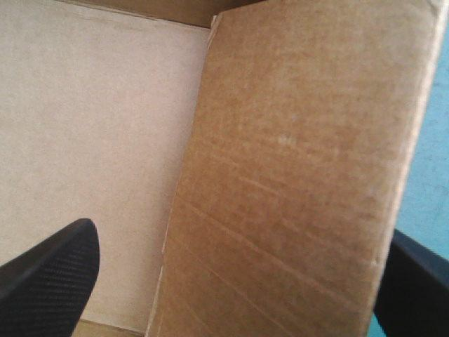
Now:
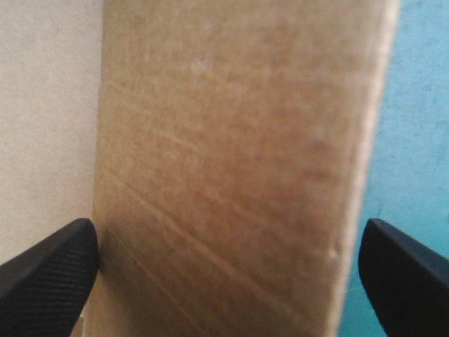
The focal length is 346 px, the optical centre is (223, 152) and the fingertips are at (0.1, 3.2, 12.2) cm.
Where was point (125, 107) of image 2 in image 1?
[214, 158]
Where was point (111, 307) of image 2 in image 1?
[182, 311]
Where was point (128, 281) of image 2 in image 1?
[202, 289]
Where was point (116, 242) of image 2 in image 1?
[193, 259]
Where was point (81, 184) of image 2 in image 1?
[159, 212]
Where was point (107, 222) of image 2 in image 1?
[184, 243]
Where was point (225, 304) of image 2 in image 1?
[294, 298]
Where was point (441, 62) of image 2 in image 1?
[440, 139]
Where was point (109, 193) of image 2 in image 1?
[188, 220]
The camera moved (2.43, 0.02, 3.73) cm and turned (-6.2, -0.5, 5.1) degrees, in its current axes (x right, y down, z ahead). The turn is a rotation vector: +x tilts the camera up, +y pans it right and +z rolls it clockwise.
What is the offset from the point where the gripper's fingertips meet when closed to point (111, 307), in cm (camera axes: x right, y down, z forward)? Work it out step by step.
Match in image 1: (182, 311)
Lens distortion: small
Without the rotation = (182, 311) rotated by (6.2, 0.5, -5.1) degrees = (199, 270)
Parallax in x = 199 - 111 = 88 px
Pixels from centre = 199 - 223 = -24 px
Depth = (focal length * move right - pixels from centre * move ahead) / parallax = (346 * 2.43 - (-24) * 3.73) / 88 = (840.78 - (-89.52)) / 88 = 930.3 / 88 = 10.6 cm
Right of the camera = (x - centre x) * depth / focal length = (111 - 223) * 10.6 / 346 = -3.4 cm
Down from the camera = (y - centre y) * depth / focal length = (307 - 152) * 10.6 / 346 = 4.7 cm
Offset = (right, down, depth) - fingertips = (-3.4, 4.7, 10.6) - (0.1, 3.2, 12.2) = (-3.5, 1.5, -1.6) cm
Between the fingers? maybe
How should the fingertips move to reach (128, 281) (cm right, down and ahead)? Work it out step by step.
Match in image 1: (202, 289)
Lens distortion: small
Without the rotation = (202, 289) rotated by (6.2, 0.5, -5.1) degrees = (216, 248)
Parallax in x = 216 - 128 = 88 px
Pixels from centre = 216 - 223 = -7 px
Depth = (focal length * move right - pixels from centre * move ahead) / parallax = (346 * 2.43 - (-7) * 3.73) / 88 = (840.78 - (-26.11)) / 88 = 866.89 / 88 = 9.9 cm
Right of the camera = (x - centre x) * depth / focal length = (128 - 223) * 9.9 / 346 = -2.7 cm
Down from the camera = (y - centre y) * depth / focal length = (281 - 152) * 9.9 / 346 = 3.7 cm
Offset = (right, down, depth) - fingertips = (-2.7, 3.7, 9.9) - (0.1, 3.2, 12.2) = (-2.8, 0.5, -2.3) cm
Between the fingers? maybe
